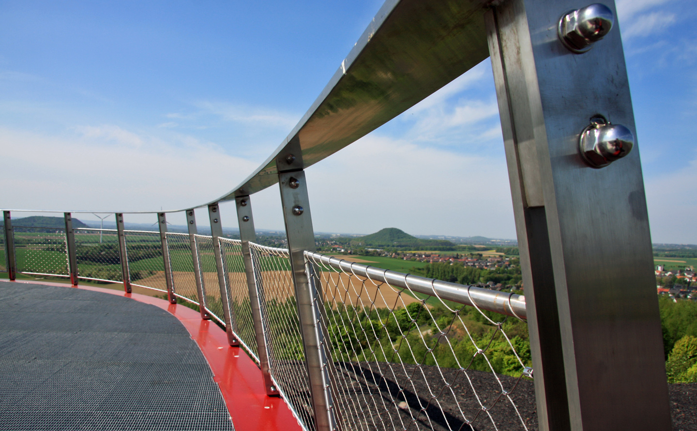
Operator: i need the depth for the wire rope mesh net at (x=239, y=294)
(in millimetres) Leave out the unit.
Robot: 2996
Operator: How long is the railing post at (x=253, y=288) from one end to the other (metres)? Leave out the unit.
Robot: 1.172
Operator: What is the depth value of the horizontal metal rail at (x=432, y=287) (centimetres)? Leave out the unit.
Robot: 101.2
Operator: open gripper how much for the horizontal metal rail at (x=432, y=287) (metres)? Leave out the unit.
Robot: 0.038
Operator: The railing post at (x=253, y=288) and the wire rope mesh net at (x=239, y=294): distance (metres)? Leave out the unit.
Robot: 0.466
